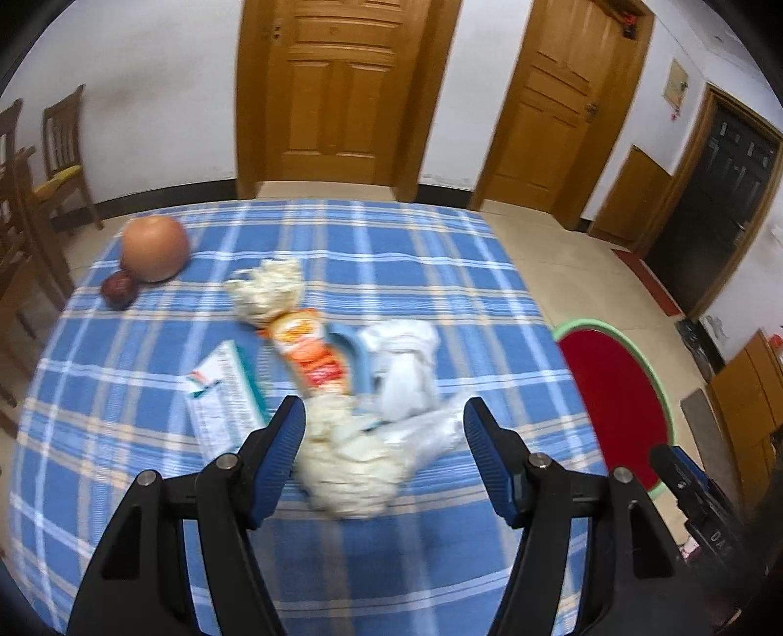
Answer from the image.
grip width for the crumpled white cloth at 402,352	4 centimeters
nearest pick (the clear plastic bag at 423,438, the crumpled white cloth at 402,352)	the clear plastic bag
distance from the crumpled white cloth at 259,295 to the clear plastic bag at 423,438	14 centimeters
